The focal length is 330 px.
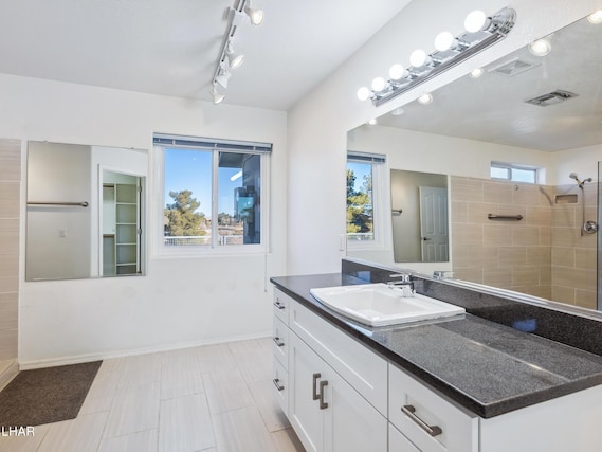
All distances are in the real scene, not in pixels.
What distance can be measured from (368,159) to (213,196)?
5.97 feet

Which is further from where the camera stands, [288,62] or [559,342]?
[288,62]

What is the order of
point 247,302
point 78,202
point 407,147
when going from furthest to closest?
point 247,302 > point 78,202 > point 407,147

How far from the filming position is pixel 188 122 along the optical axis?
315cm

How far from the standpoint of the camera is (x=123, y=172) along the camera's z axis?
2.95 meters

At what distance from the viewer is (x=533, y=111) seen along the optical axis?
4.24 ft

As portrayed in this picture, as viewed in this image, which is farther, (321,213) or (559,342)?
(321,213)

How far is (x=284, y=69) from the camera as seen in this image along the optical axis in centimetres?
253

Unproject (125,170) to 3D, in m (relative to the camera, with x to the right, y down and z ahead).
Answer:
(-1.60, -0.50, 2.95)

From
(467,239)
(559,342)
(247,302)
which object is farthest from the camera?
(247,302)

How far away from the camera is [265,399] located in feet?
7.35

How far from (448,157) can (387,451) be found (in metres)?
1.32

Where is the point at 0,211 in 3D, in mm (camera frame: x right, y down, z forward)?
(-2377, -117, 2556)

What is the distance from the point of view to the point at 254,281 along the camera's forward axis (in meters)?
3.43

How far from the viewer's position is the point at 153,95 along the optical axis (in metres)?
3.02

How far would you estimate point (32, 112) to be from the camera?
2656mm

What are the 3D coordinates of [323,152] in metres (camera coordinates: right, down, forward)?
(0.18, -0.61, 2.73)

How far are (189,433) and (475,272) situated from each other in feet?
5.88

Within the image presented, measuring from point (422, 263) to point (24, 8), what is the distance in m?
2.61

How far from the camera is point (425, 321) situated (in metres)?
1.27

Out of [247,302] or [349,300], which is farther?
[247,302]

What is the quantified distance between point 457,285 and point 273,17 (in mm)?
1760

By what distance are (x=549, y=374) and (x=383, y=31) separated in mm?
1937
